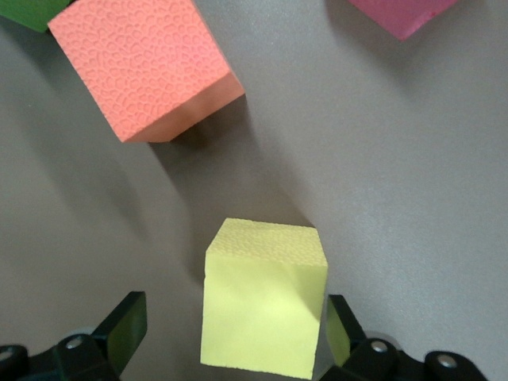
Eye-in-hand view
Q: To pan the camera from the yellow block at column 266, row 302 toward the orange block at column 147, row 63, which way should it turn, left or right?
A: left
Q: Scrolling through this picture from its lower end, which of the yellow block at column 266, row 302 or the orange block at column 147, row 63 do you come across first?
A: the yellow block
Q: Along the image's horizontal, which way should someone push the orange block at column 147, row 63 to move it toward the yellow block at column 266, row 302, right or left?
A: right
